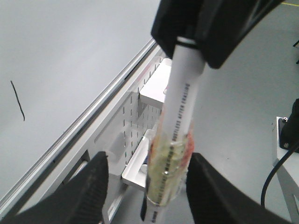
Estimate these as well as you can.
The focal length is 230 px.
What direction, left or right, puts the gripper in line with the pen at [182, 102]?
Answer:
Hmm, right.
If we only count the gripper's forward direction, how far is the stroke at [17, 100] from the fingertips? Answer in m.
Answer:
Looks like 0.119 m.
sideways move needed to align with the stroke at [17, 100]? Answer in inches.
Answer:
Estimate: 5.0 in left.
